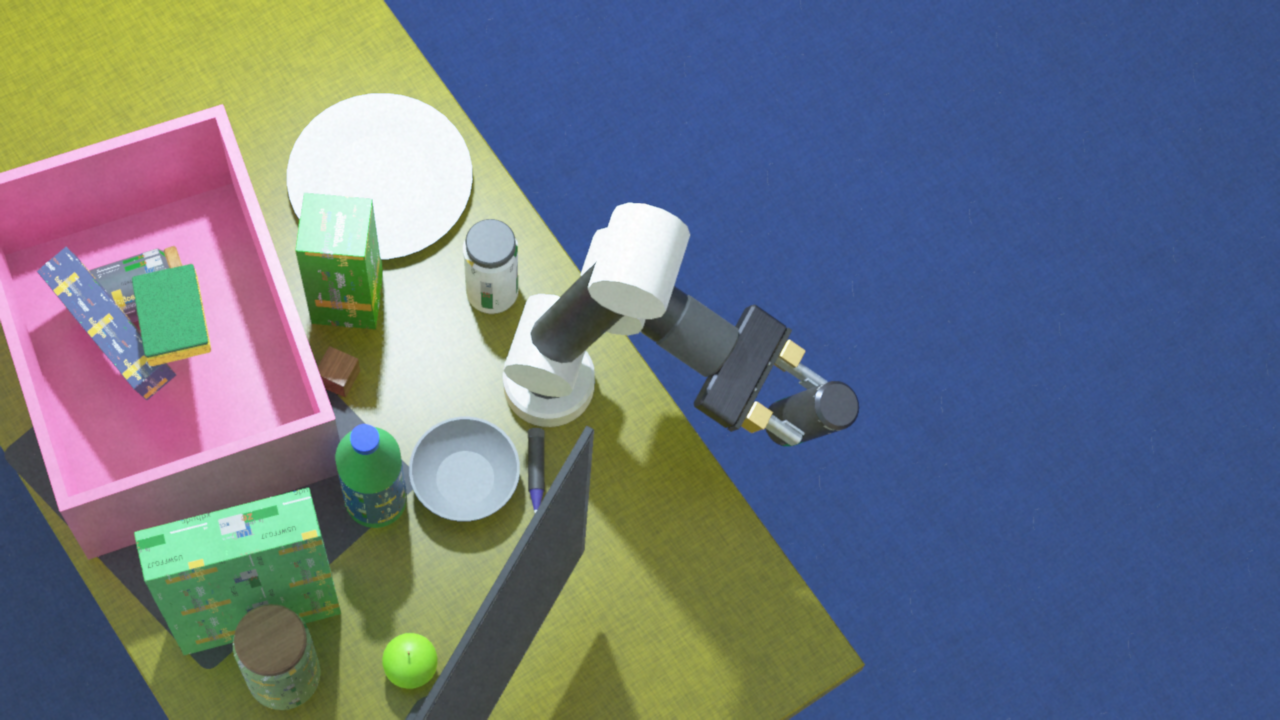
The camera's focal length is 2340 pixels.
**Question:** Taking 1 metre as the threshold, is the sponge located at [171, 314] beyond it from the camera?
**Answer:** Yes

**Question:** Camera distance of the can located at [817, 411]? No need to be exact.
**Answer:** Roughly 2.5 metres

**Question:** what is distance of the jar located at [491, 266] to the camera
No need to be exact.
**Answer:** Roughly 2.6 metres

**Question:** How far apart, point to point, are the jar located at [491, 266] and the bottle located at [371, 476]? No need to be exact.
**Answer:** Roughly 0.3 metres

